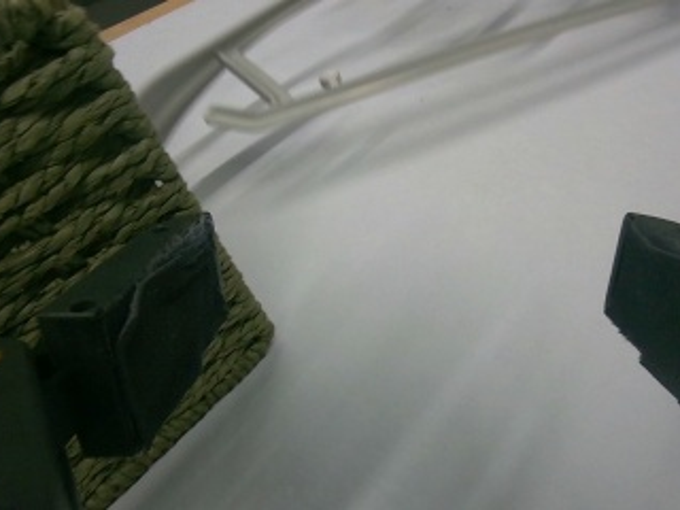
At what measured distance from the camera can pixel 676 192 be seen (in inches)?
6.93

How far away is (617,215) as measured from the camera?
0.174m

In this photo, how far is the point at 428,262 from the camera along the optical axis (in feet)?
0.583

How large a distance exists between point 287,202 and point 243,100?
108 mm

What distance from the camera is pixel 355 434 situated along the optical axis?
0.139 meters

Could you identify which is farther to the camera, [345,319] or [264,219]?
[264,219]

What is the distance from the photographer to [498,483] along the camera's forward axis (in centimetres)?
12.1

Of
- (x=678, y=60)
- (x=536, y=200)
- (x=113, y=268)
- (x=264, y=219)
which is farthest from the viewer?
(x=678, y=60)

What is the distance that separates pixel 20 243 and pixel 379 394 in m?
0.101

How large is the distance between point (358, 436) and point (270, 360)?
42 millimetres

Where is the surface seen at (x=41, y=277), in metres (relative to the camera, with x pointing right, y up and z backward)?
(-0.062, -0.005, -0.103)

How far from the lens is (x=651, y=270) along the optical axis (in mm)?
77

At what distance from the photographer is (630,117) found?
213 mm

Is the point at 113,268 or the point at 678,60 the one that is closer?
the point at 113,268

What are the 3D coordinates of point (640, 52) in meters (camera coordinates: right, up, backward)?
(0.174, 0.118, -0.251)

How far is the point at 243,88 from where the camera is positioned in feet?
0.993

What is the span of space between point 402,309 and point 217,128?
0.170m
